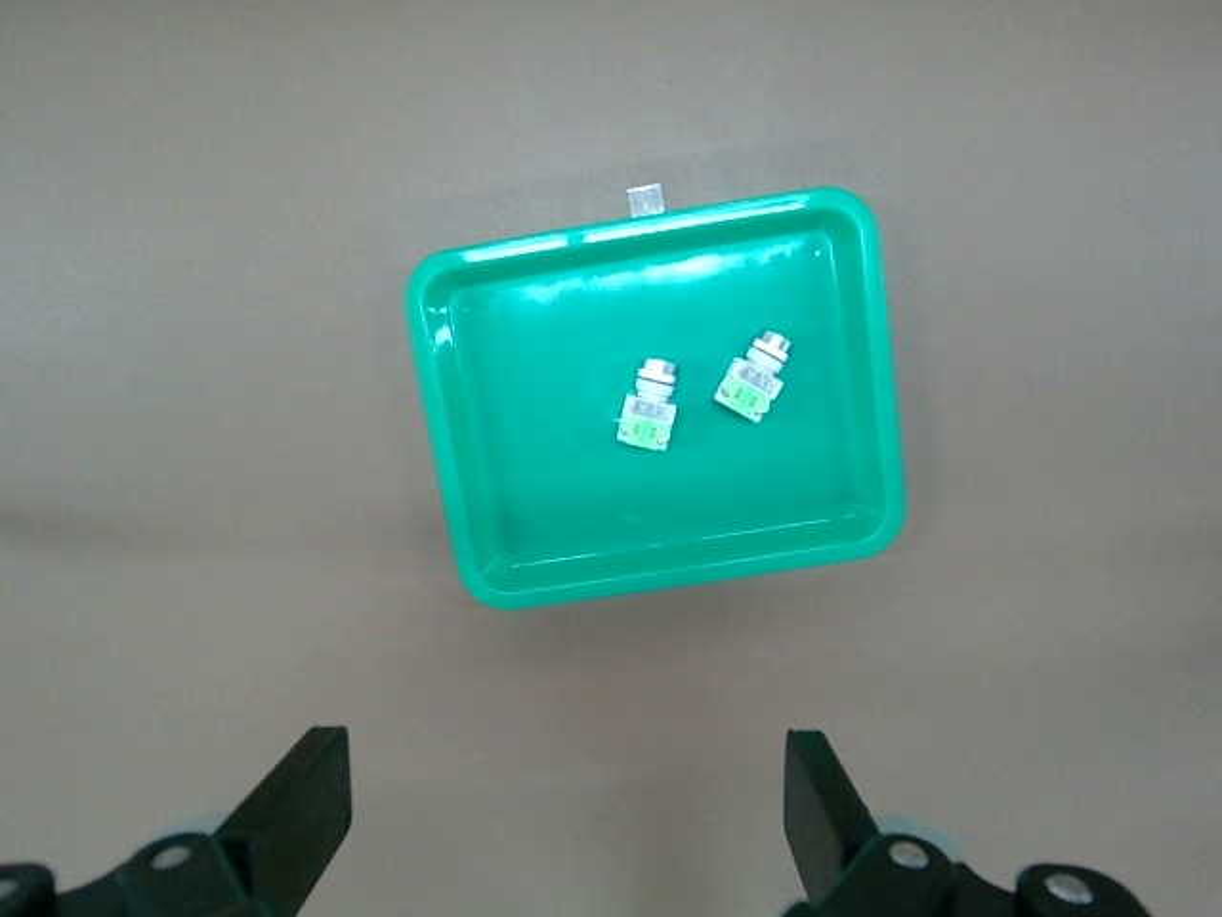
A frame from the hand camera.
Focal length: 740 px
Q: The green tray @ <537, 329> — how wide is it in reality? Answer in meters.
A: 0.329 m
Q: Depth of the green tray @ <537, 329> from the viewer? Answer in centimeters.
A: 54.6 cm
